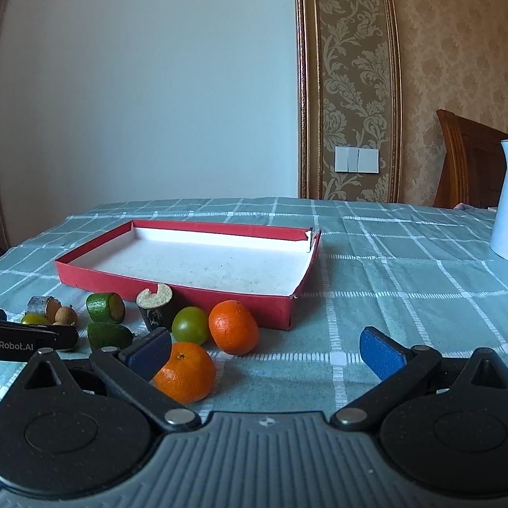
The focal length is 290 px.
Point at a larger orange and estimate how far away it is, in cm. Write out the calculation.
Pixel: (233, 327)
Endpoints: (220, 302), (246, 353)
Span in pixels = √((246 − 220)² + (353 − 302)²) = 57 px
Real span ≈ 4.4 cm
Distance = focal length × real span ÷ span in pixels = 290 × 4.4 ÷ 57 = 22.4 cm
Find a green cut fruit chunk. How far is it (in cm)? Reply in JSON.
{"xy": [105, 307], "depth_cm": 24.7}
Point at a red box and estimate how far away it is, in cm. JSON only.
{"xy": [211, 263], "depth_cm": 38.8}
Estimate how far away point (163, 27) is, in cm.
73.4
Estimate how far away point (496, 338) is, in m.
0.219
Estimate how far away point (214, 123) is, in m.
0.908
